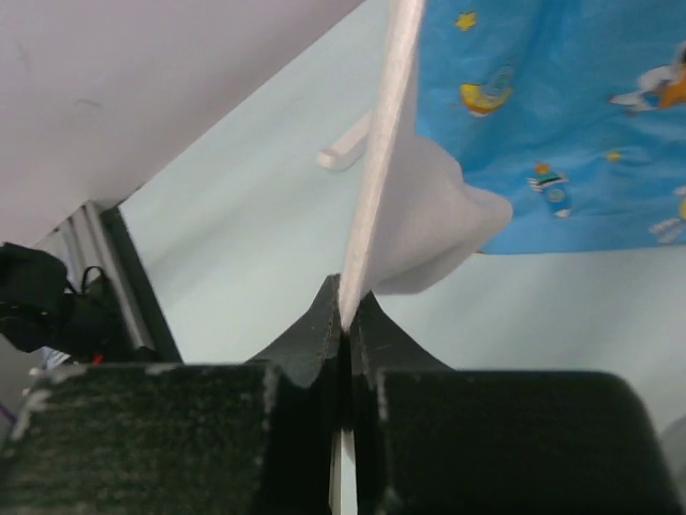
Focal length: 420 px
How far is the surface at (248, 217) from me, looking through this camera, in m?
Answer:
The surface at (248, 217) sits about 0.559 meters away.
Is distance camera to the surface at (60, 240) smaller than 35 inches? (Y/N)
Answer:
Y
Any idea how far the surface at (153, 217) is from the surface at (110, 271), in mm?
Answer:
Straight line: 107 millimeters.
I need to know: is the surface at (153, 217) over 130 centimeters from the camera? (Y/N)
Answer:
N
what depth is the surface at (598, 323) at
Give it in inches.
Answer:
Its depth is about 12.9 inches.
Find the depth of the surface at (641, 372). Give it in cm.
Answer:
The camera is 29.7 centimeters from the surface at (641, 372).
